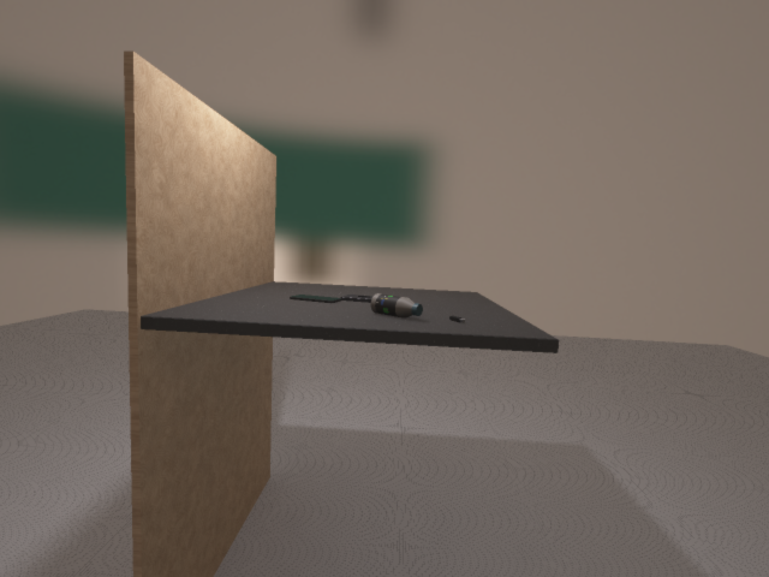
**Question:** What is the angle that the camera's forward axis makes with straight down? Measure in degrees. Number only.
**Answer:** 84

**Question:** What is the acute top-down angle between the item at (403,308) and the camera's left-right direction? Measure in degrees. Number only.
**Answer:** 39

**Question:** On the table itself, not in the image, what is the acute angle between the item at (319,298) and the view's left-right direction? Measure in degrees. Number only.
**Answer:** 18

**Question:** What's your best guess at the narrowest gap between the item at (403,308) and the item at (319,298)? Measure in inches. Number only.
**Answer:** 7.5

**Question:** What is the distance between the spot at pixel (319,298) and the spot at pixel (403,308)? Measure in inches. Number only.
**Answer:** 13.7

